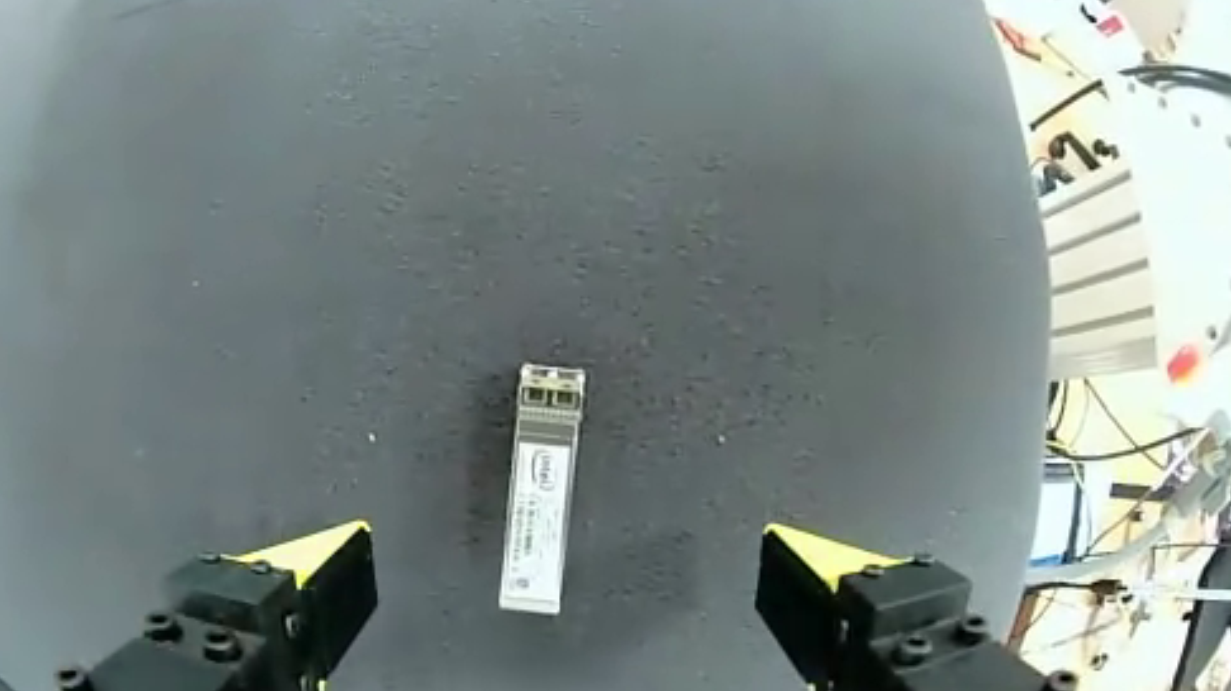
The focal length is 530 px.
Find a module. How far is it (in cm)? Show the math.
Position in the image: (540, 489)
Edges: (510, 485), (570, 492)
Size in the image = √((570 − 510)² + (492 − 485)²) = 60 px
Real size ≈ 1.3 cm
Depth = focal length × real size ÷ size in the image = 530 × 1.3 ÷ 60 = 11.5 cm
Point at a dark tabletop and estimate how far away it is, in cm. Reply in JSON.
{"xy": [566, 99], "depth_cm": 13.0}
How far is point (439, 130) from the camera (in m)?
0.13
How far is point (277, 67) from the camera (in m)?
0.13
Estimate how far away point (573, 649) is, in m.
0.11
